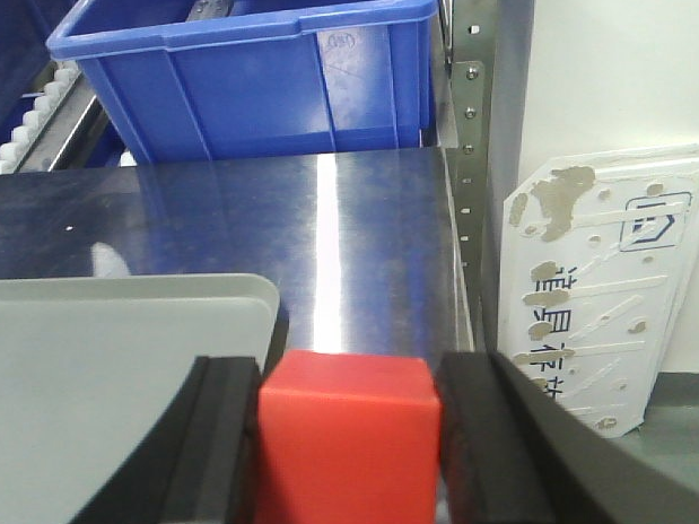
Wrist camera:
Operator: Which is nearer to us in this shot, the white panel at 602,282 or the perforated steel post at 472,158?
A: the white panel
B: the perforated steel post
Robot: B
Operator: In terms of distance from the camera, by what margin does the point at 469,168 exceed the red block at 348,442?
A: 1.278 m
B: 0.631 m
Robot: B
Operator: Please tell me the depth of the point at 105,105 as seen from the camera.
A: 0.543 m
B: 0.937 m
Robot: A
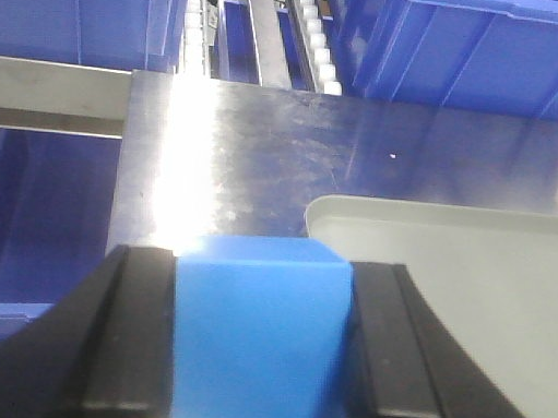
Operator: Which is nearer to us in this shot, the sky-blue block at 262,334 or the point at 158,27?
A: the point at 158,27
B: the sky-blue block at 262,334
Robot: B
Operator: In terms of distance from the camera, by what margin does the point at 86,241 exceed the point at 394,403?
A: 1.316 m
B: 0.908 m
C: 0.627 m
Robot: B
Operator: Please tell me the depth of the point at 384,417 as seen from the camera.
A: 0.079 m
B: 0.040 m
C: 0.020 m
D: 0.010 m
Robot: A
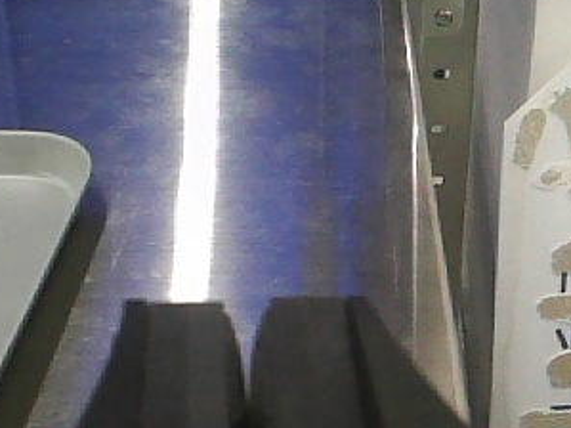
Operator: Which is nearer to us in this shot, the point at 400,379 or the point at 84,109?
A: the point at 84,109
B: the point at 400,379
Robot: B
Operator: In terms of distance from the camera, by what margin does the point at 516,48 exceed the point at 411,268?
A: 0.709 m
B: 0.311 m
C: 0.206 m
D: 0.469 m
Robot: D
Operator: Please tell me the depth of the point at 249,400 as seen from the camera.
A: 0.052 m
B: 0.098 m
C: 0.185 m
D: 0.349 m
Robot: B
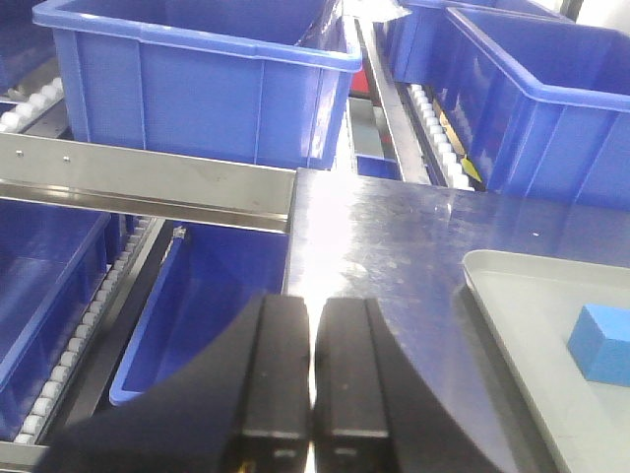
Operator: Which is nearer to us in this shot, the point at 417,292 or the blue block at 602,341?
A: the blue block at 602,341
B: the point at 417,292
Robot: A
Operator: In terms of distance from the camera, by what margin does the point at 506,23 exceed the point at 422,200?
A: 0.565 m
B: 0.182 m
C: 0.321 m
Robot: C
Operator: Please tell me the depth of the point at 255,452 as seen from the camera.
A: 0.045 m
B: 0.076 m
Robot: B
